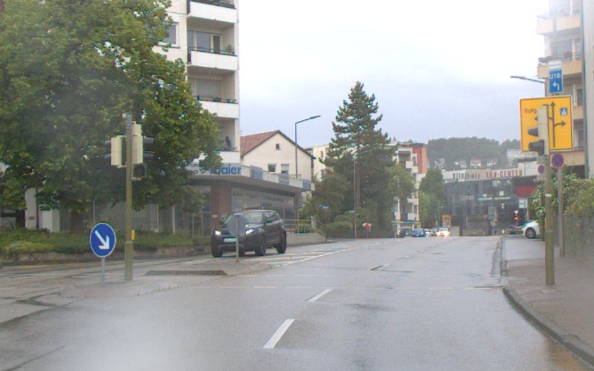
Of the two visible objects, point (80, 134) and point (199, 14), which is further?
point (199, 14)

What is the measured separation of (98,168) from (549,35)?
1346 inches

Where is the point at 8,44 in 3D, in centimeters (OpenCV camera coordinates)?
(-1103, -511, 4090)

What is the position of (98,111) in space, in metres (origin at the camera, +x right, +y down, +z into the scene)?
(-8.07, -2.89, 43.42)

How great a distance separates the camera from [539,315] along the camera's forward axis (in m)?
13.8

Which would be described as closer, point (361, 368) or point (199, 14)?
point (361, 368)

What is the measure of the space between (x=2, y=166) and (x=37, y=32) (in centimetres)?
1275

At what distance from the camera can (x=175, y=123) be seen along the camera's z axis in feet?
145

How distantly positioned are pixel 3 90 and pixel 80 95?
353cm

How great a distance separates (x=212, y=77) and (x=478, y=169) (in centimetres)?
3675

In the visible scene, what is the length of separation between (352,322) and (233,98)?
2011 inches

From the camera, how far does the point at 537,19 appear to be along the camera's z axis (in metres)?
67.8

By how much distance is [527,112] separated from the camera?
2977cm

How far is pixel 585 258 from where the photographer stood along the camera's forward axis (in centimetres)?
2621

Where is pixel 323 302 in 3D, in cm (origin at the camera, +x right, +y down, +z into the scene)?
(45, 186, 1753)

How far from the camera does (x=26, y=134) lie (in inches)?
1678

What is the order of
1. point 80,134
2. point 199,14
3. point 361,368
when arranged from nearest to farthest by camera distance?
1. point 361,368
2. point 80,134
3. point 199,14

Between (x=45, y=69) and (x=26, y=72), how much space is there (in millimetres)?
795

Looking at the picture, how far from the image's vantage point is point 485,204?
2988 cm

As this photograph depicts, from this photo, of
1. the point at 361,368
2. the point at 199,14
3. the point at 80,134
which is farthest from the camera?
the point at 199,14

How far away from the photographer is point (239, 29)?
64443mm

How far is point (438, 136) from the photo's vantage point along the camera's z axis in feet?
98.9
